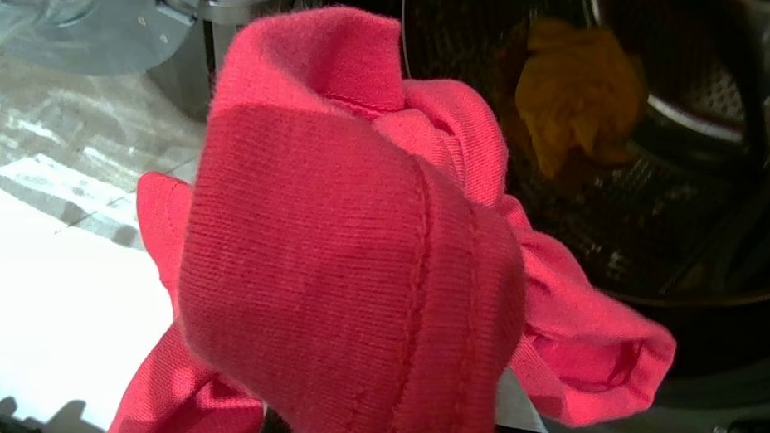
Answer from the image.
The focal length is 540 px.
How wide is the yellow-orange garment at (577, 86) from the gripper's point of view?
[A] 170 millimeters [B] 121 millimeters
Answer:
A
